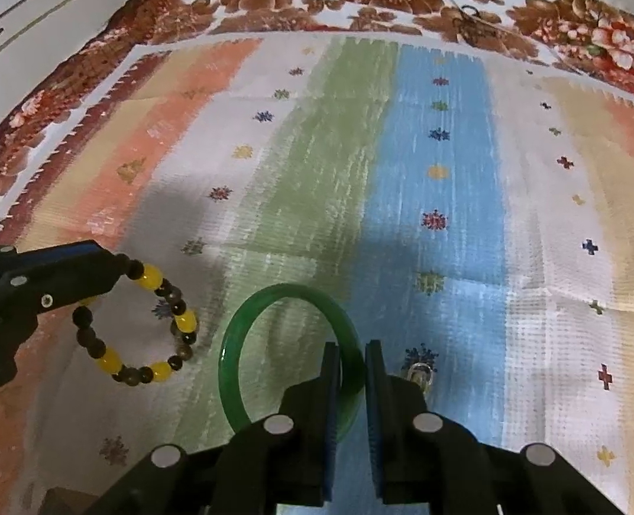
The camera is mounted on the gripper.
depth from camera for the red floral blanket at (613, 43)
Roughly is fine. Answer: It's 45cm away.
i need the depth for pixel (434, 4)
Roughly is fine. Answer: The depth is 56cm.
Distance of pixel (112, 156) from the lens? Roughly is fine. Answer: The depth is 39cm.
